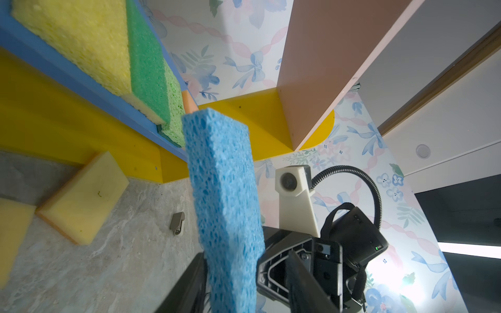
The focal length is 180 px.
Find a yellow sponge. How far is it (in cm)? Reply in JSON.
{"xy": [77, 210], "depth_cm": 23.0}
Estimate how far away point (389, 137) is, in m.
2.028
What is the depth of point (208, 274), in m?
0.091
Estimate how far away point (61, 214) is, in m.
0.211
